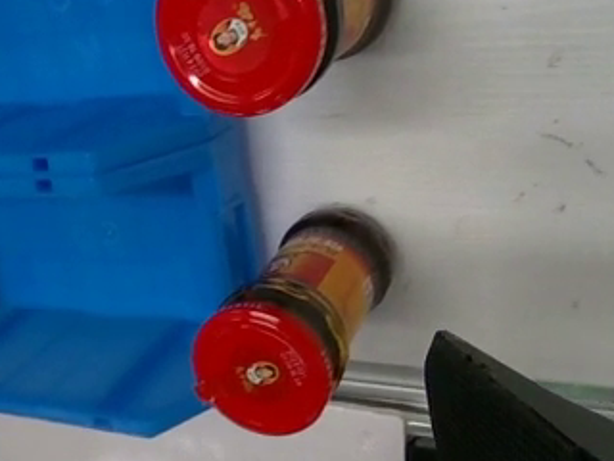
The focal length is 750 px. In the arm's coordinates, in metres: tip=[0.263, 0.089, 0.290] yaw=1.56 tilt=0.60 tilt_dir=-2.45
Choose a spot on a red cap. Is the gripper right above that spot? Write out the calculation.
Red cap: at (259, 362)
Where the gripper would land: (446, 80)
Error right in the image ~ -0.046 m
Error up in the image ~ -0.103 m
Image right, in the arm's axes = (cos(yaw), sin(yaw)) = (cos(1.56), sin(1.56)) = (0.011, 1.000)
Image up, in the arm's axes = (-sin(yaw), cos(yaw)) = (-1.000, 0.011)
Move = error right * image right + error up * image up = -0.046 * (0.011, 1.000) + (-0.103) * (-1.000, 0.011) = (0.102, -0.047) m
Goal = tip + move = (0.263, 0.089) + (0.102, -0.047) = (0.365, 0.042) m
Length of the move = sqrt(0.102**2 + (-0.047)**2) = 0.112 m
Lined up (within 0.02 m)? 0.112 >= 0.02, so no
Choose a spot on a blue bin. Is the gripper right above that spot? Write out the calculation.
Blue bin: at (25, 189)
Where the gripper would land: (446, 80)
Error right in the image ~ -0.183 m
Error up in the image ~ -0.051 m
Image right, in the arm's axes = (cos(yaw), sin(yaw)) = (cos(1.56), sin(1.56)) = (0.011, 1.000)
Image up, in the arm's axes = (-sin(yaw), cos(yaw)) = (-1.000, 0.011)
Move = error right * image right + error up * image up = -0.183 * (0.011, 1.000) + (-0.051) * (-1.000, 0.011) = (0.049, -0.184) m
Goal = tip + move = (0.263, 0.089) + (0.049, -0.184) = (0.312, -0.095) m
Length of the move = sqrt(0.049**2 + (-0.184)**2) = 0.190 m
Lined up (within 0.02 m)? 0.190 >= 0.02, so no
